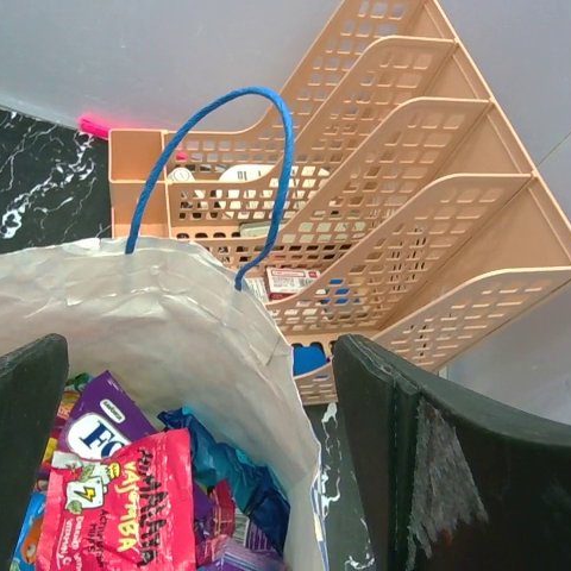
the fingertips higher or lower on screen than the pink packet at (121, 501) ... higher
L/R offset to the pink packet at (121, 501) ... left: 6 cm
